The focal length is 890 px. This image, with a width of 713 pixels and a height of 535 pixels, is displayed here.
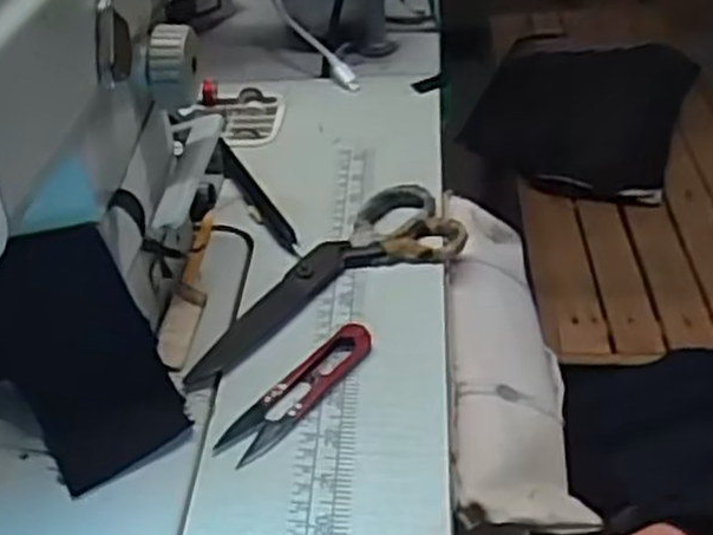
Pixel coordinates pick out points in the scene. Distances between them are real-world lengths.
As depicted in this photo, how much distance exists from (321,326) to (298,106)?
0.246m

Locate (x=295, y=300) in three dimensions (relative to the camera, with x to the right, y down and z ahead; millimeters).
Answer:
(-34, 18, 497)

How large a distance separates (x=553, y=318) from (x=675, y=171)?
315mm

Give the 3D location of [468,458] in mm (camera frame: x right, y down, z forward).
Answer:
(52, 91, 433)

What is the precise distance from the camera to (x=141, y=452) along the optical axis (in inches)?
16.20

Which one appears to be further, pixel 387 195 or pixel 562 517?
pixel 387 195

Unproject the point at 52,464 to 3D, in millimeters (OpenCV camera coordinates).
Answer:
(-144, 94, 406)

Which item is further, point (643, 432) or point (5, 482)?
point (643, 432)

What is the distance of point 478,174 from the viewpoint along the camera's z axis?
1245 mm

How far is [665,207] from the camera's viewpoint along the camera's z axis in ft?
3.766

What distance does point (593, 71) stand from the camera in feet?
4.206

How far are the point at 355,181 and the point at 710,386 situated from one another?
0.885 feet

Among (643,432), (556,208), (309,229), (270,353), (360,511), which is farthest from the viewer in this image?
(556,208)

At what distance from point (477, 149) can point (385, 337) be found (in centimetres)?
81.0

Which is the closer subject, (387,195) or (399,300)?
(399,300)

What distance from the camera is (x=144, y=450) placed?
1.356 feet

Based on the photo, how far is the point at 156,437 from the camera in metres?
0.418

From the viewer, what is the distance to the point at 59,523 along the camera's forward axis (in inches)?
15.04

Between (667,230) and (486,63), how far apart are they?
431 millimetres

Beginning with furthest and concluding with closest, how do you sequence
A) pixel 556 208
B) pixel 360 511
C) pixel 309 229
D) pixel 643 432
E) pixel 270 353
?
pixel 556 208, pixel 643 432, pixel 309 229, pixel 270 353, pixel 360 511

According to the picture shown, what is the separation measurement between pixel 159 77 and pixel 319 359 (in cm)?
16.4

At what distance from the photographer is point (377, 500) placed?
1.277ft

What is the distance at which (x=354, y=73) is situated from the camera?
28.18 inches
